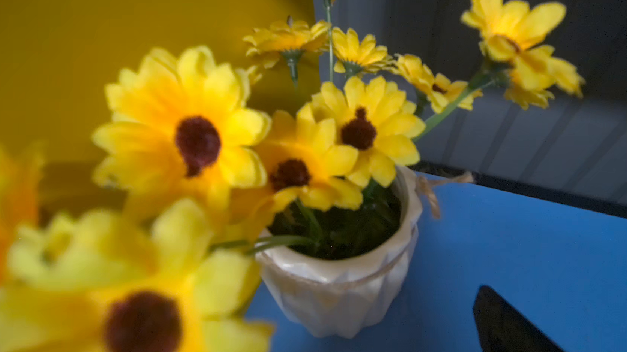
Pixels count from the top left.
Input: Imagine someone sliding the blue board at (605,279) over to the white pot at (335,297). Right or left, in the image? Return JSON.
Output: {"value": "left"}
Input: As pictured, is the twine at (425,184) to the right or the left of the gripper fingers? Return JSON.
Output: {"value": "right"}
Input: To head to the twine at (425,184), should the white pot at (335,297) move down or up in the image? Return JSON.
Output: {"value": "up"}
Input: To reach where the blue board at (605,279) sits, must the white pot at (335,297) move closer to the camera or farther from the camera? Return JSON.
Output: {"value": "farther"}
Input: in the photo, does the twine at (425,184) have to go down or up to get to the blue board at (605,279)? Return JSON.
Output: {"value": "down"}
